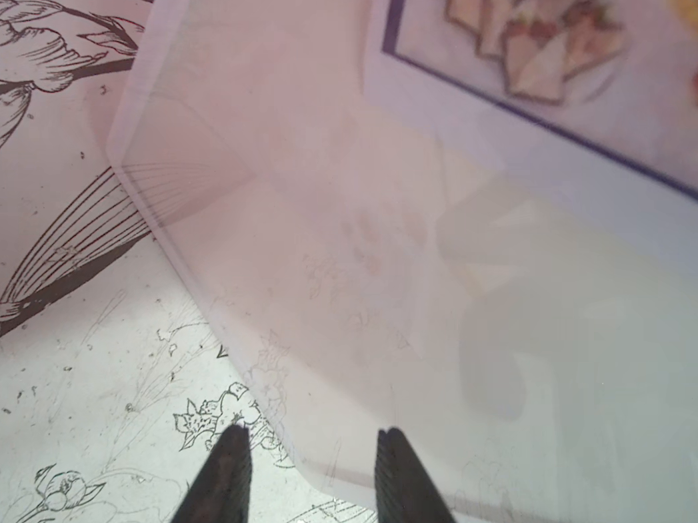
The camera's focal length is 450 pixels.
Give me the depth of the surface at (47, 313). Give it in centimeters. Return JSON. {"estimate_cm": 18.0}
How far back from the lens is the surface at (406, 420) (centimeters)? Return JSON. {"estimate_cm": 17.6}
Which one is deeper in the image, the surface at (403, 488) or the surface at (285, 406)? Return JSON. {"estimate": "surface at (285, 406)"}
